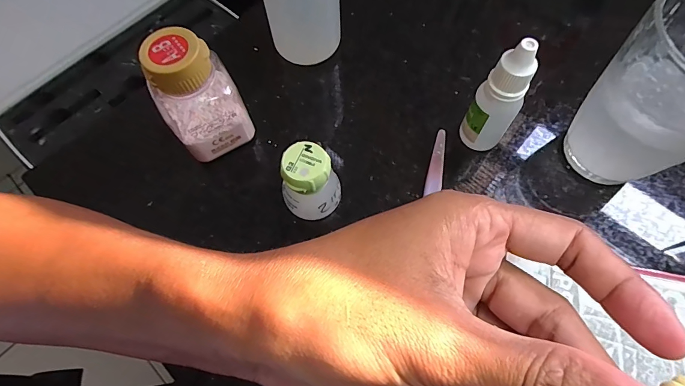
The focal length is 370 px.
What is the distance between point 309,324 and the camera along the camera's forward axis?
0.345 feet

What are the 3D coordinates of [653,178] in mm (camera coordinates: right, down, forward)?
(185, -8, 221)

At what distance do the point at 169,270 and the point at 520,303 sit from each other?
0.12 m

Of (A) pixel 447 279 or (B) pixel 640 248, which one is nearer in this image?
(A) pixel 447 279

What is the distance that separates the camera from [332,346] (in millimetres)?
103

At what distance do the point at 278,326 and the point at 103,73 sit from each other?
0.31m

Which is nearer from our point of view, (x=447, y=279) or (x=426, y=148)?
(x=447, y=279)

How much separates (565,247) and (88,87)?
363mm

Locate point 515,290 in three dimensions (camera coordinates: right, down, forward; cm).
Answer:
(6.2, 3.5, 13.2)

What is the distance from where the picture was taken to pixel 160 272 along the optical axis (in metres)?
0.13

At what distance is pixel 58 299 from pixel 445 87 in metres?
0.24

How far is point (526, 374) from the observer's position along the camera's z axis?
0.321 feet

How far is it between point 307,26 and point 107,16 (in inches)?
15.49

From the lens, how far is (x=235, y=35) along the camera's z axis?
27.4cm

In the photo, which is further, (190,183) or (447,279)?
(190,183)

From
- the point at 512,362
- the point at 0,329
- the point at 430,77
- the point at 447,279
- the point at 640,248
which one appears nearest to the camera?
the point at 512,362

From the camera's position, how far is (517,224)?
132 millimetres

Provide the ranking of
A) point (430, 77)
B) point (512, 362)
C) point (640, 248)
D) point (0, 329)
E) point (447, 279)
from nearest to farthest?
point (512, 362) → point (447, 279) → point (0, 329) → point (640, 248) → point (430, 77)

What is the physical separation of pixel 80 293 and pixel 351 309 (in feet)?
0.36

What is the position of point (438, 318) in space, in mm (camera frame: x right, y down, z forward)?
(27, 35, 104)

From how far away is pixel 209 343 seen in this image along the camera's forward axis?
120 millimetres

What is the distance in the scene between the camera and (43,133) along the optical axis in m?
0.30

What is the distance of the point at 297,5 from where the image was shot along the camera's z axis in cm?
22.3
